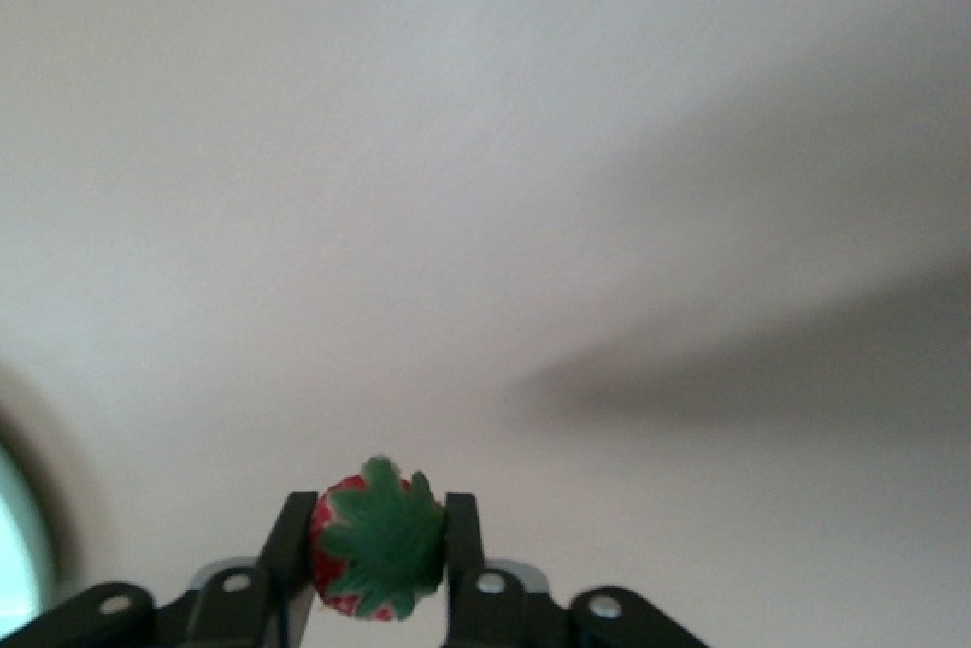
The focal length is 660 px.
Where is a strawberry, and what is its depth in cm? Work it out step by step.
Location: (376, 524)
Opposite edges: (376, 457), (376, 618)
Span in pixels = 618 - 457 = 161 px
Physical span ≈ 3.3 cm
Depth = focal length * physical span / span in pixels = 660 * 3.3 / 161 = 13.5 cm
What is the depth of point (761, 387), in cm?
20.3
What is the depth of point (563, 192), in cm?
20.9
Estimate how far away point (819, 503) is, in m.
0.206
